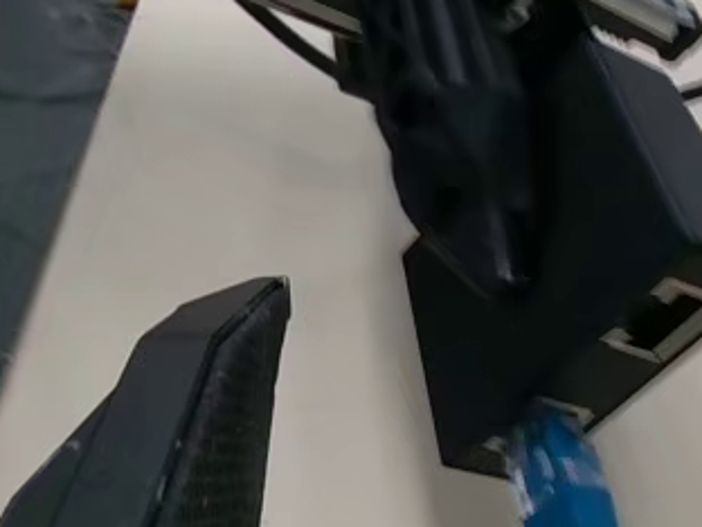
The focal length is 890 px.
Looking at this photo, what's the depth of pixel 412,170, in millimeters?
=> 150 millimeters
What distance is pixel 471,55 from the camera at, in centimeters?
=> 14.8 centimeters
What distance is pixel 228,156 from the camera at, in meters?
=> 0.327 meters
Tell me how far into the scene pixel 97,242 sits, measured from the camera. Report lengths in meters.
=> 0.298 meters
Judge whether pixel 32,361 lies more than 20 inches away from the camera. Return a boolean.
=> false
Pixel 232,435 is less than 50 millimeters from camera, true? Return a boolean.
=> false
